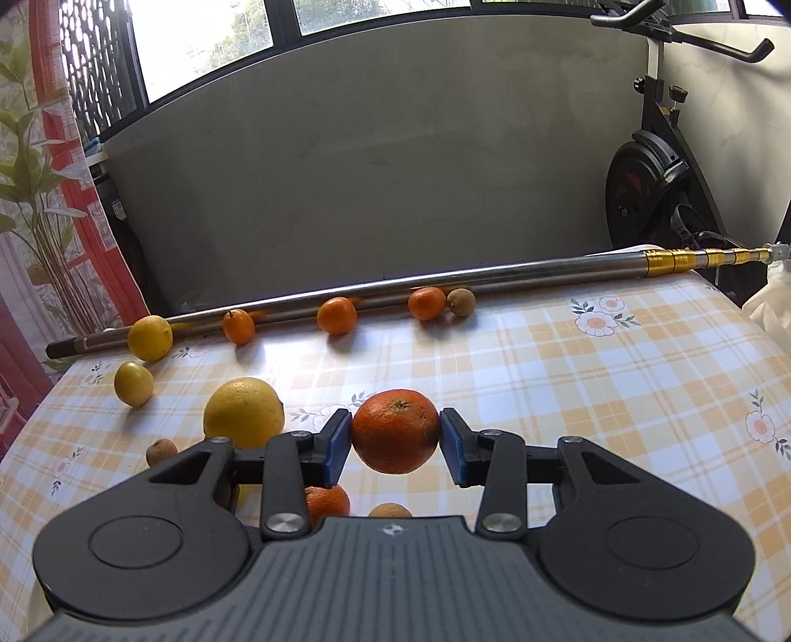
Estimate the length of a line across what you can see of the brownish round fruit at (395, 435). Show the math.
Real size ≈ 2.9 cm
Edge pixels: (395, 389), (395, 473)
Size in pixels = 473 − 389 = 84 px
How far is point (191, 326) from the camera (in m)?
0.41
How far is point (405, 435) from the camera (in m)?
0.11
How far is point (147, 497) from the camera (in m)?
0.06
